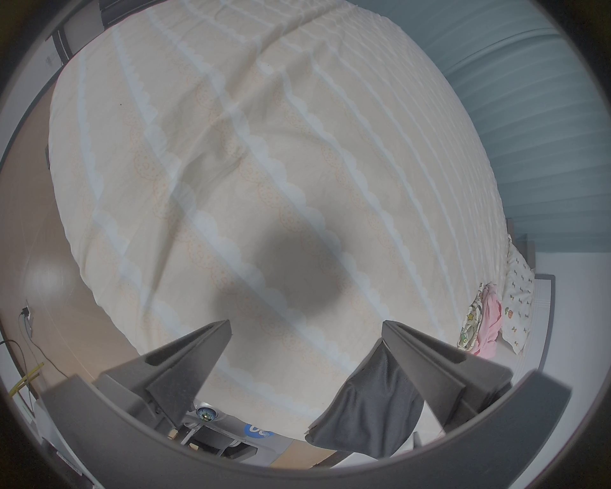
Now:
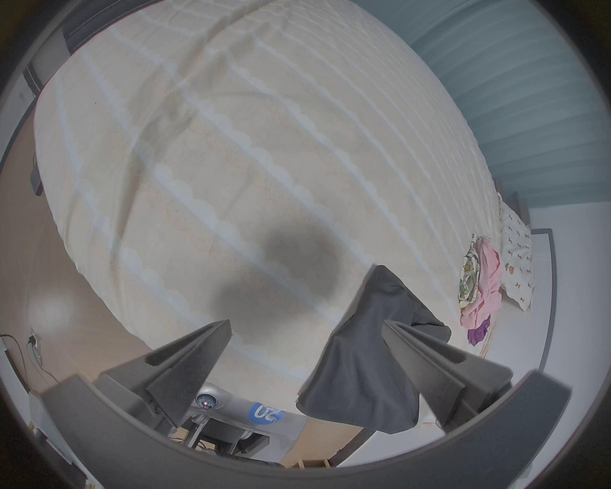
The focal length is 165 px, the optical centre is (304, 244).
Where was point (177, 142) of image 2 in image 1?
[224, 188]
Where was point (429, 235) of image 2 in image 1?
[444, 291]
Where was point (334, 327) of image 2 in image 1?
[350, 376]
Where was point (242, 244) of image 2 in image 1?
[287, 310]
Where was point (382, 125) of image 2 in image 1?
[423, 182]
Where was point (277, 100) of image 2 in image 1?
[334, 148]
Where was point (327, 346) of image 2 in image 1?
[342, 392]
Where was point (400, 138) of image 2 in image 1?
[436, 194]
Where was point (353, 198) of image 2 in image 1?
[389, 263]
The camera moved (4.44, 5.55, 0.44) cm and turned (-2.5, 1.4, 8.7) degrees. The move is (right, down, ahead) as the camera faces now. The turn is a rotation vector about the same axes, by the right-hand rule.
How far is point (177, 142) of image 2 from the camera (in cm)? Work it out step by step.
In image 1: (224, 188)
Lens distortion: too large to triangulate
Estimated depth ~ 11.5 cm
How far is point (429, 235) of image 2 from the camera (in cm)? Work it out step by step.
In image 1: (444, 291)
Lens distortion: too large to triangulate
Estimated depth ~ 25.6 cm
